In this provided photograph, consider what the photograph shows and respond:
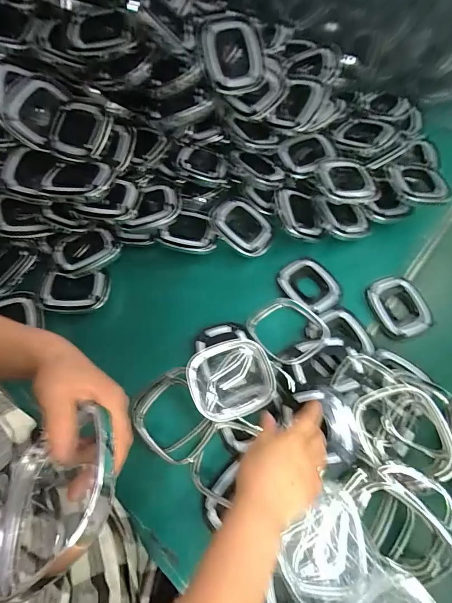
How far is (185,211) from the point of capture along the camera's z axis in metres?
0.634

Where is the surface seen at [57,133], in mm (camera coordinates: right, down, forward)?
(-276, -276, 538)

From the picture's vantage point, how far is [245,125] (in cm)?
59.6

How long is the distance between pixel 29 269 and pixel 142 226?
0.227m

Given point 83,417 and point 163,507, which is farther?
point 163,507

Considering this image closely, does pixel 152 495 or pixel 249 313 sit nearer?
pixel 152 495

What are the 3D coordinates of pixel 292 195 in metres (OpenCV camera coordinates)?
(0.125, -0.198, 0.613)

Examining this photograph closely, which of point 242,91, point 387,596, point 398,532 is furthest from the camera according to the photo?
point 242,91

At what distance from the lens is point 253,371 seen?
505 millimetres

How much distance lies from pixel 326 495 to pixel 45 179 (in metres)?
0.613

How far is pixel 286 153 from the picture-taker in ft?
2.103

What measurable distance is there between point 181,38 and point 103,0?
0.432 feet

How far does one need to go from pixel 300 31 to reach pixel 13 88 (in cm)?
66.0

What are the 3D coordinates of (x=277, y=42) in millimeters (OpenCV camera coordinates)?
(106, -539, 681)

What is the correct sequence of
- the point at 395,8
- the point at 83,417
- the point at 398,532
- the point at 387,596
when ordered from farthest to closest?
1. the point at 395,8
2. the point at 398,532
3. the point at 387,596
4. the point at 83,417

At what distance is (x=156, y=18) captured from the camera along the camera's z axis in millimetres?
494

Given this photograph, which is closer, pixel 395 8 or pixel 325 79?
pixel 325 79

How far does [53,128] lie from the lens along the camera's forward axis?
546 millimetres

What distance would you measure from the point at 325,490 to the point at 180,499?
196mm

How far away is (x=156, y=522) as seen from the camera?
1.476ft

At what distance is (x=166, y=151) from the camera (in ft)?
1.898

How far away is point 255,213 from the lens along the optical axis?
0.634m

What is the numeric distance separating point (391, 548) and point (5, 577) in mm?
430
